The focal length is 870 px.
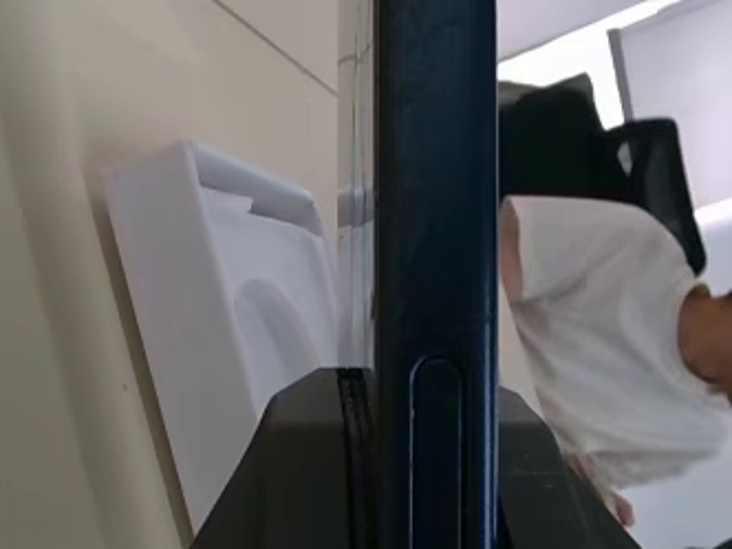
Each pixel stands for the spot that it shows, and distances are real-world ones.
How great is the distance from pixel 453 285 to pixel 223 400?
0.493 ft

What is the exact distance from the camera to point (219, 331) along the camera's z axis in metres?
0.20

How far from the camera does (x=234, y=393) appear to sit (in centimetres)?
20.4

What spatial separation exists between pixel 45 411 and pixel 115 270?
0.05 metres

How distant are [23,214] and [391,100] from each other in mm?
138

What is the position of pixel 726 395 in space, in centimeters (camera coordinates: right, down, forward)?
(42.2, 14.4, 104.4)

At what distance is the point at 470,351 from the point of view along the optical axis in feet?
0.20

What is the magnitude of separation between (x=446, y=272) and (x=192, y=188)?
6.09 inches

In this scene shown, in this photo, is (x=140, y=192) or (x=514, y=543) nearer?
(x=514, y=543)

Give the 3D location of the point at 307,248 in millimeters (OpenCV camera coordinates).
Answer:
(-21, -9, 313)

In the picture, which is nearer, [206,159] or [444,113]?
[444,113]

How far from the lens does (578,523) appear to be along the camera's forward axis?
70 millimetres

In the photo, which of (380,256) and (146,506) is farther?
(146,506)

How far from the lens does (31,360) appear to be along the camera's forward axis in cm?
16.7

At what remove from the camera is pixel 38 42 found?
206 mm

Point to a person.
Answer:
(636,338)

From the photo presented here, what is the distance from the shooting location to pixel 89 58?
226 mm

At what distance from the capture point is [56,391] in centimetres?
17.1
